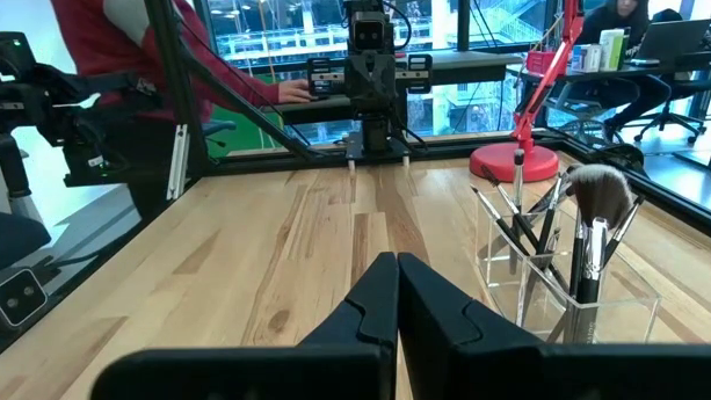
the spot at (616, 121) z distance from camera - 284.2 centimeters
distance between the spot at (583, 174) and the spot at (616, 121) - 323.4 centimeters
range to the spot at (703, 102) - 319.8 centimeters
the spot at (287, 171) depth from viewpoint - 76.1 centimeters
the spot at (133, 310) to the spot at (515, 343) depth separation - 32.7 centimeters
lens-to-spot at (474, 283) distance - 37.8 centimeters
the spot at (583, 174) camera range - 26.0 centimeters
